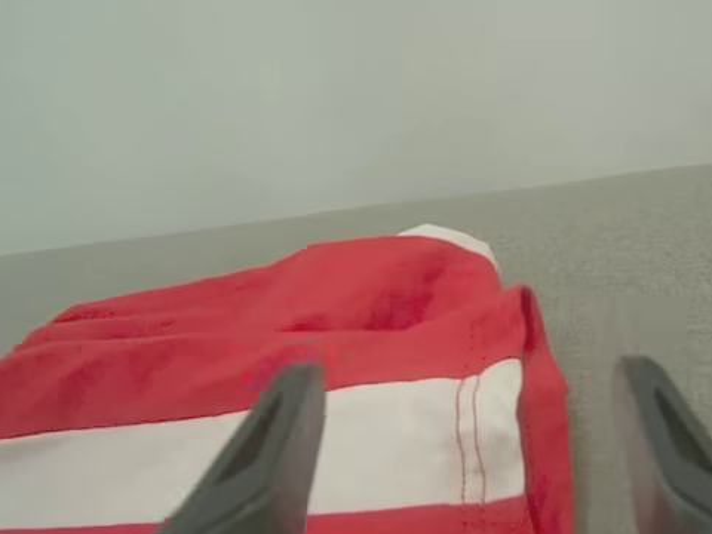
Can you tell me whether the surface at (138, 104) or the surface at (691, 119) is closer to the camera?
a: the surface at (138, 104)
b: the surface at (691, 119)
-> b
Quick one: depth of the surface at (607, 333)?
a: 25.2 cm
b: 12.9 cm
c: 6.6 cm
-> a
please estimate depth for the surface at (14, 114)
a: 73.1 cm
b: 41.0 cm
c: 130.4 cm
-> a
Camera-to-surface at (380, 533) range?
a: 28.0 cm
b: 10.3 cm
c: 17.0 cm
d: 46.2 cm
-> c
How far away from the viewer does the surface at (378, 190) sit?
a: 63.5 cm
b: 23.6 cm
c: 104.0 cm
d: 38.7 cm
-> a
How far is the surface at (257, 132) from where the picture was taken?
a: 64.8 cm
b: 120.0 cm
-> a
